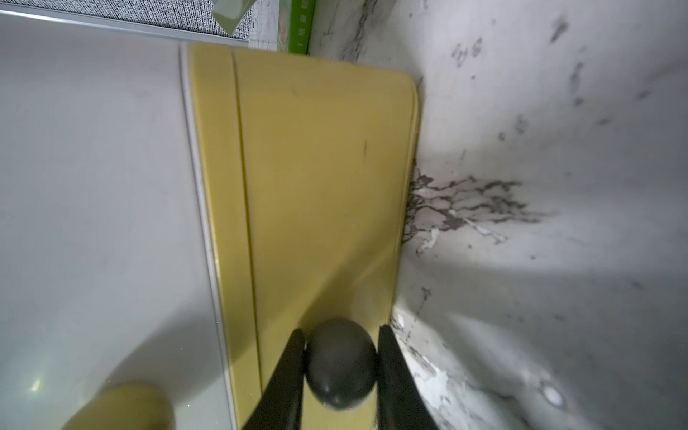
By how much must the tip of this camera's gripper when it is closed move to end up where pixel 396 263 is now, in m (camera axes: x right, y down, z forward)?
(0.027, -0.028, 0.011)

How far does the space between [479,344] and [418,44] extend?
9.5 centimetres

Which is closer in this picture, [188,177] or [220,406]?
[188,177]

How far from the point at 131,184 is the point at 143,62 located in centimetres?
2.7

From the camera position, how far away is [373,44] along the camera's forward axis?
11.0 centimetres

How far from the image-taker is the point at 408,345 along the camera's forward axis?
0.348ft

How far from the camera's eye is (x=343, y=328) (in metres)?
0.090

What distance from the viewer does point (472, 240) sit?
7.3 centimetres

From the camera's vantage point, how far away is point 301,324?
0.304 feet

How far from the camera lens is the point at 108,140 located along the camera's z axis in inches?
2.24

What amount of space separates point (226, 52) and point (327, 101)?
1.14 inches

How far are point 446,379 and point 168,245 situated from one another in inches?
3.99

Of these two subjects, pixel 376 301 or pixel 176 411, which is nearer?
pixel 176 411

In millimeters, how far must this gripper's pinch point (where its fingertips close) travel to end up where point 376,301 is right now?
25

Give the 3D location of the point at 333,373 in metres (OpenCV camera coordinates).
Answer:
(-0.001, 0.052, 0.082)

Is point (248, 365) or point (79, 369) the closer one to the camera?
point (79, 369)

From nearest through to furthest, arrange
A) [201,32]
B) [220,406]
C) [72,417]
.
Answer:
[72,417], [220,406], [201,32]

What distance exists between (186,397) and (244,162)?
3.00 inches

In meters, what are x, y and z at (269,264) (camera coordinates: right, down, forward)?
(-0.022, 0.017, 0.081)

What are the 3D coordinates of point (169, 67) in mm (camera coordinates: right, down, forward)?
(-40, -32, 58)

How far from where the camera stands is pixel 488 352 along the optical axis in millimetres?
71

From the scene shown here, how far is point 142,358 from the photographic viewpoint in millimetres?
72

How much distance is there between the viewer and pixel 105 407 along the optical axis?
6.4 centimetres

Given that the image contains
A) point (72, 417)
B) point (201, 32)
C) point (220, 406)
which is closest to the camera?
point (72, 417)

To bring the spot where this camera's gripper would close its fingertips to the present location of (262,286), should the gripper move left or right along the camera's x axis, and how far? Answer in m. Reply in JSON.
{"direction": "left", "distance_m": 0.025}

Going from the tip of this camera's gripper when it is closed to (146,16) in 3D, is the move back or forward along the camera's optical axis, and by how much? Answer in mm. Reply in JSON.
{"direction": "forward", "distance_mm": 385}
